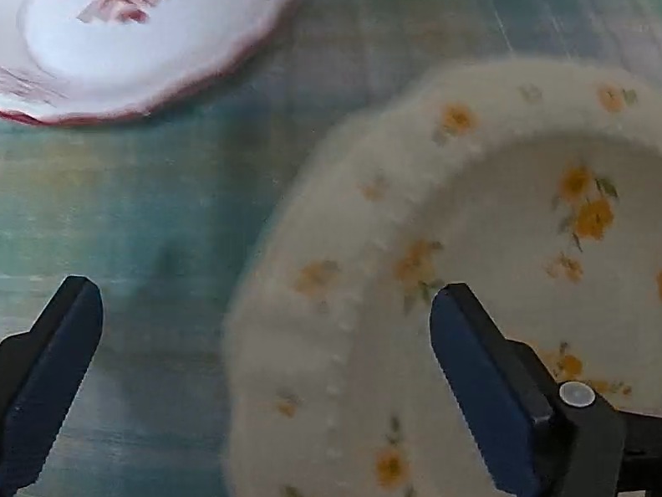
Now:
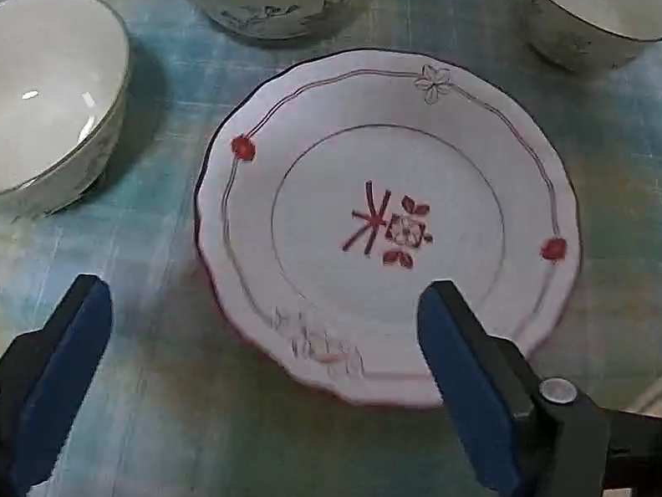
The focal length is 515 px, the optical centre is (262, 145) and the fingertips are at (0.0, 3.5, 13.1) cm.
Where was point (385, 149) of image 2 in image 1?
out of view
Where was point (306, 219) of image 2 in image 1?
[50, 5]
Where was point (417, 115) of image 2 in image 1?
out of view
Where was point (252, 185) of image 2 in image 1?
out of view
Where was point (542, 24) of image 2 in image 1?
out of view
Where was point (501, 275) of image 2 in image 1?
[236, 9]
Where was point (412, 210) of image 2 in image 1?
out of view
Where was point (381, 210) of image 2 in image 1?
out of view
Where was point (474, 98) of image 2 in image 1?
out of view
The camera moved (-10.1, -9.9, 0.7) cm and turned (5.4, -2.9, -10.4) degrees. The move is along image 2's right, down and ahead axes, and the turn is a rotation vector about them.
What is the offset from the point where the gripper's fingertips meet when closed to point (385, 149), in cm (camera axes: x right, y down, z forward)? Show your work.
Same point in image 1: out of view, so can't triangulate
Depth by eye ≈ 25.8 cm
Right of the camera = (x - centre x) · depth / focal length = (385 - 262) · 25.8 / 515 = 6.2 cm
Down from the camera = (y - centre y) · depth / focal length = (149 - 145) · 25.8 / 515 = 0.2 cm
From the fingertips = (right, down, depth) - fingertips = (6.2, 0.2, 25.8) - (0.0, 3.5, 13.1) = (6.2, -3.3, 12.7) cm
If I closed now, would that point be between the fingertips? no
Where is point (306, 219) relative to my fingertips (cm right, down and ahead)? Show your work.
Same point in image 1: (50, 5)
Lens distortion: too large to triangulate
Depth by eye ≈ 23.9 cm
Right of the camera = (x - centre x) · depth / focal length = (306 - 262) · 23.9 / 515 = 2.0 cm
Down from the camera = (y - centre y) · depth / focal length = (219 - 145) · 23.9 / 515 = 3.4 cm
From the fingertips = (right, down, depth) - fingertips = (2.0, 3.4, 23.9) - (0.0, 3.5, 13.1) = (2.0, -0.1, 10.8) cm
If I closed now, would that point be between the fingertips? no
